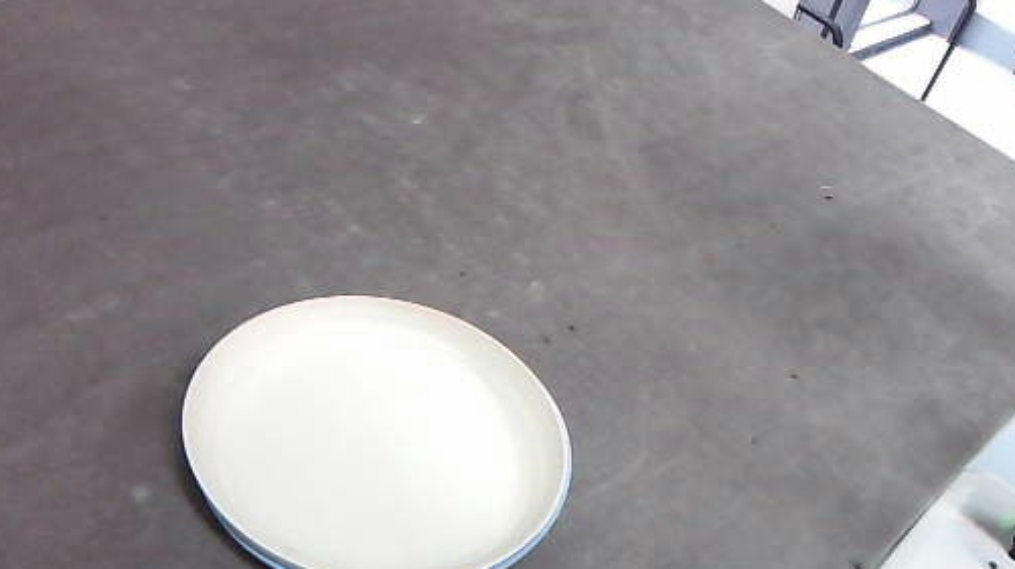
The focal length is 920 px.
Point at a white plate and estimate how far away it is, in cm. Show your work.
Location: (375, 446)
Opposite edges: (185, 447), (568, 447)
Apparent span = 568 − 185 = 383 px
Physical span ≈ 20.7 cm
Distance = focal length × physical span / apparent span = 920 × 20.7 / 383 = 49.7 cm
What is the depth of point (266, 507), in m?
0.481
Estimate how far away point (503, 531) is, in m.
0.507
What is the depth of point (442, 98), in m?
0.800
